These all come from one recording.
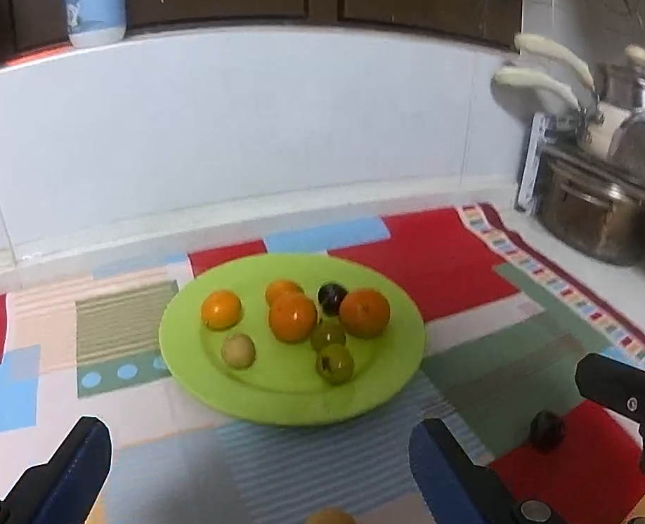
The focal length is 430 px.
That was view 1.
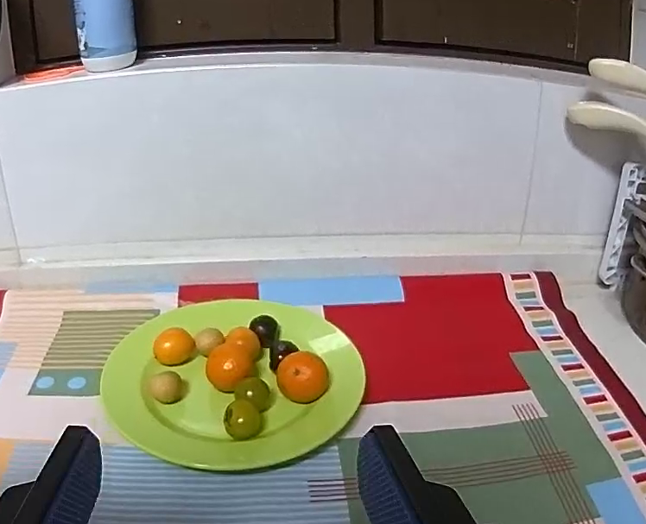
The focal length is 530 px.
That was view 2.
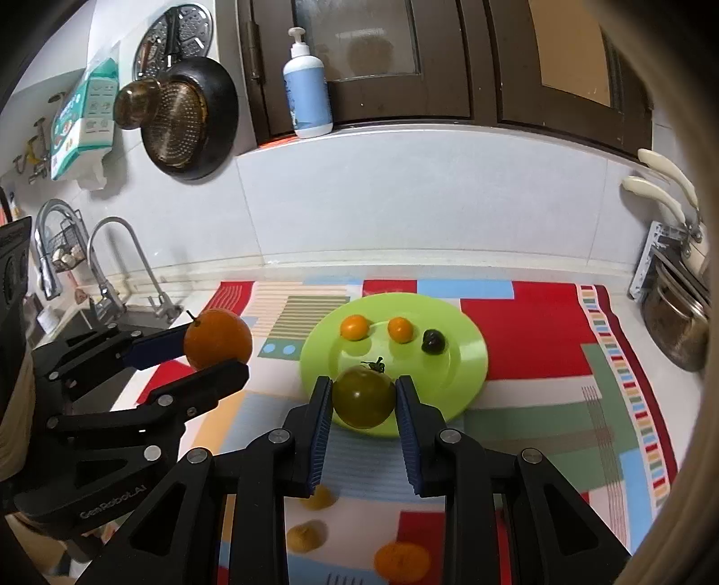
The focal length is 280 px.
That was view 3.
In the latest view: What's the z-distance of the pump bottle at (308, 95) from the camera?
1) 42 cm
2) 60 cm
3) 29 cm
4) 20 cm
3
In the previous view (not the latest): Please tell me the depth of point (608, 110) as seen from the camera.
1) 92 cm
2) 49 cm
2
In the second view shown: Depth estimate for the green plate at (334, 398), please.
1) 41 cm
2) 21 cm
1
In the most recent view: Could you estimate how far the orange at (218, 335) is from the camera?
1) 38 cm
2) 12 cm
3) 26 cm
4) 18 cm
2
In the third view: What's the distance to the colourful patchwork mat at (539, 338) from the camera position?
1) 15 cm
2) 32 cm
2
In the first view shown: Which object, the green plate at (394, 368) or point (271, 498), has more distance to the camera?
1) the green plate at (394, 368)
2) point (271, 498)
1
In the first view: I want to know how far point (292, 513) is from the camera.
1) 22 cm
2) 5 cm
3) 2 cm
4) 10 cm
1
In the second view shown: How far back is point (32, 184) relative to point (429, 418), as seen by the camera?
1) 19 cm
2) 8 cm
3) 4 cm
2
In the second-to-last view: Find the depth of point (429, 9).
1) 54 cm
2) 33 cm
1
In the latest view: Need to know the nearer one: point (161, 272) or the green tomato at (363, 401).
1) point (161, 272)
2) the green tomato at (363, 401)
2
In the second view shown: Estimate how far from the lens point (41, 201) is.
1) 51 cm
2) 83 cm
1
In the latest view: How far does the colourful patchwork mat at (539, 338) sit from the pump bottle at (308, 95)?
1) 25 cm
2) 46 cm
2
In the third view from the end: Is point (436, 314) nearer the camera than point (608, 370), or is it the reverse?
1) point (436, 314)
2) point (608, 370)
2
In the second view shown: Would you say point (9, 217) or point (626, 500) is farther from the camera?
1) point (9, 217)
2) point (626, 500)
1
